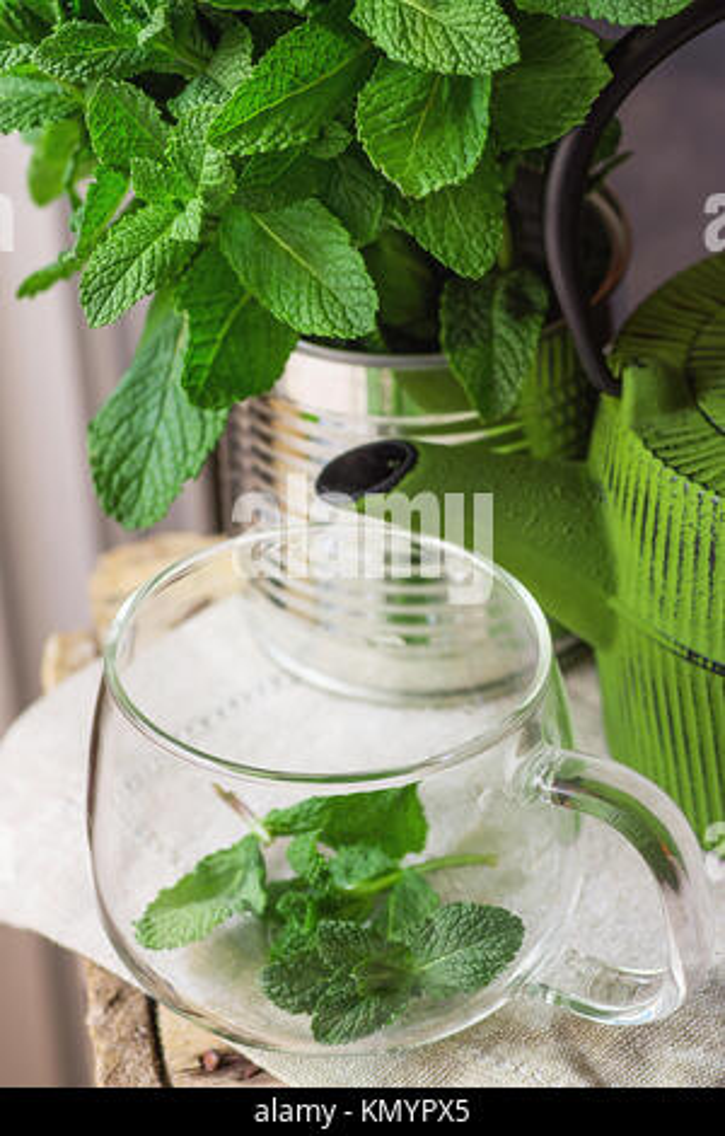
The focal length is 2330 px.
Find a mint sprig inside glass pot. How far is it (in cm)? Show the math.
Position in the image: (344, 912)
Edge pixels: (160, 893), (518, 946)
Size in the image = √((518 − 160)² + (946 − 893)²) = 362 px
Physical size ≈ 7.3 cm
Distance = focal length × physical size / size in the image = 2330 × 7.3 / 362 = 47.0 cm
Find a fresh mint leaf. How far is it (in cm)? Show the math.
Position in the image: (151, 429)
Edge pixels: (131, 528), (165, 296)
Size in the image = √((165 − 131)² + (528 − 296)²) = 234 px
Physical size ≈ 5.0 cm
Distance = focal length × physical size / size in the image = 2330 × 5.0 / 234 = 49.8 cm
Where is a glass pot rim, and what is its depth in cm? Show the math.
Position in the image: (354, 774)
Edge pixels: (102, 653), (547, 682)
Size in the image = √((547 − 102)² + (682 − 653)²) = 446 px
Physical size ≈ 8.4 cm
Distance = focal length × physical size / size in the image = 2330 × 8.4 / 446 = 43.9 cm
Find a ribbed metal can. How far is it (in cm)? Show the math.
Position in the image: (404, 404)
Edge pixels: (221, 458), (607, 332)
Size in the image = √((607 − 221)² + (458 − 332)²) = 406 px
Physical size ≈ 9.0 cm
Distance = focal length × physical size / size in the image = 2330 × 9.0 / 406 = 51.7 cm
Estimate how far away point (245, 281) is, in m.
0.456
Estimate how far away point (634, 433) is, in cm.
45.8
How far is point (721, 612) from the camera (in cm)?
44.8
